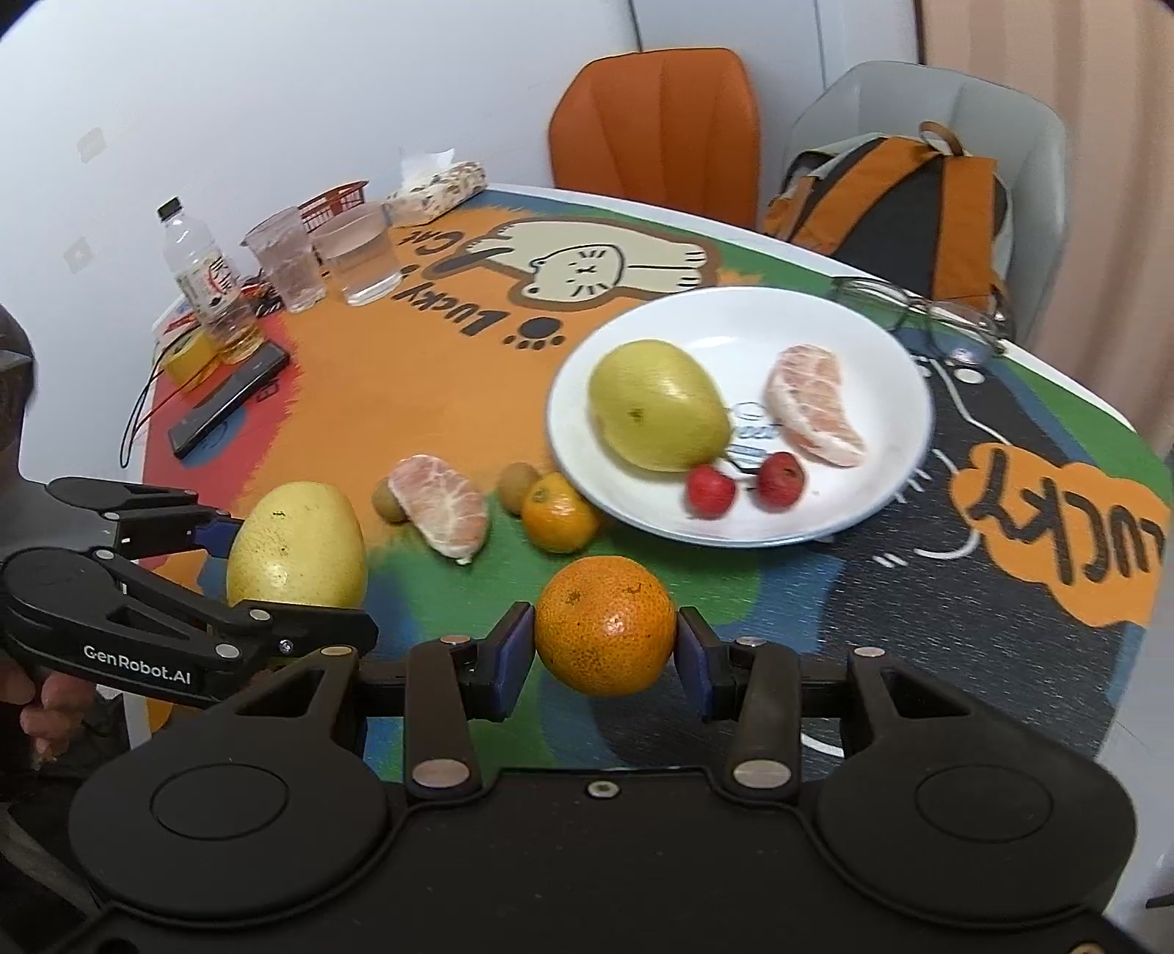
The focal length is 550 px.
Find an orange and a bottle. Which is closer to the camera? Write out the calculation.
Orange: at (605, 621), depth ≈ 12.8 cm
Bottle: at (205, 276), depth ≈ 46.8 cm
Depths: 12.8 < 46.8
Closer: orange
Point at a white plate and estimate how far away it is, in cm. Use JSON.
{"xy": [735, 329], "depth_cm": 33.8}
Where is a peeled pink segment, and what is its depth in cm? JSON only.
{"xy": [805, 402], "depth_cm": 27.7}
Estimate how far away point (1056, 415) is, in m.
0.27
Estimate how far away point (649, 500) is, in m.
0.27
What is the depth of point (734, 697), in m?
0.09
